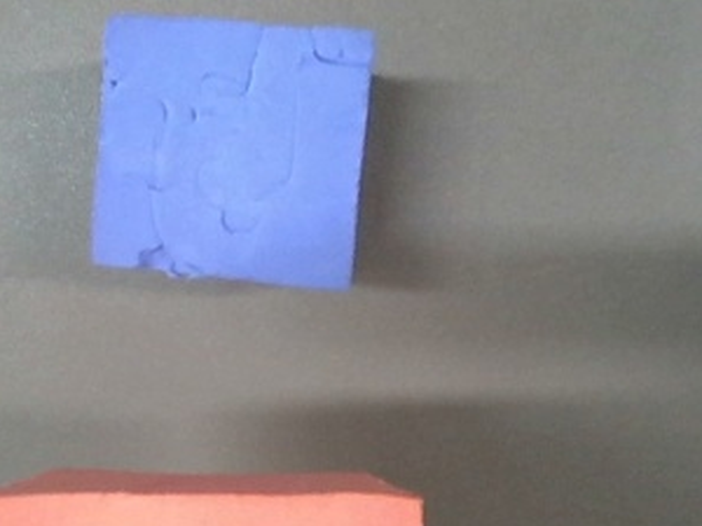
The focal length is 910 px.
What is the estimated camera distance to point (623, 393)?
27.1 centimetres

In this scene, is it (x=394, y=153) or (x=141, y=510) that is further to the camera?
(x=394, y=153)

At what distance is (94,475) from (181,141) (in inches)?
3.47

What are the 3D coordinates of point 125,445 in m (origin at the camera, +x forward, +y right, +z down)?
(0.272, -0.070, 0.056)

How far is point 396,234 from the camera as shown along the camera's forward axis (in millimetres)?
268

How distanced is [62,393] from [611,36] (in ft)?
0.63

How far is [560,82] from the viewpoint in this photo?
266mm

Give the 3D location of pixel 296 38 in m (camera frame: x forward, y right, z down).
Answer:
(0.207, -0.013, -0.050)

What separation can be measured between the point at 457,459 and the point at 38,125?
0.16 m

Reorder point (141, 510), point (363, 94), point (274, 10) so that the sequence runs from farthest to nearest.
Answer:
point (274, 10) → point (363, 94) → point (141, 510)

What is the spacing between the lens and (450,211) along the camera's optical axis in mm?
268

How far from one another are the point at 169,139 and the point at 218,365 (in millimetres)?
86

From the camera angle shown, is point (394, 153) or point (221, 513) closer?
point (221, 513)

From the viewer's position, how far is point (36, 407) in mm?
271

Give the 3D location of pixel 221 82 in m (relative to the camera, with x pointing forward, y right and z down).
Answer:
(0.207, -0.030, -0.040)

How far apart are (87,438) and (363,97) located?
0.14 metres

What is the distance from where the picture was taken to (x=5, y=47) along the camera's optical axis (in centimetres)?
26.4

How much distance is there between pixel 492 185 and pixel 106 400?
5.18 inches

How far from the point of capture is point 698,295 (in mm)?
270

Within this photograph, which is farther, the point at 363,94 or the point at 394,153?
the point at 394,153

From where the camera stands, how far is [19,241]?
268 millimetres

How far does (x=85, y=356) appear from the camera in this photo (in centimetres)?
27.0

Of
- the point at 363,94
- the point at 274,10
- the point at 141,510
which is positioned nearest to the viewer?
the point at 141,510
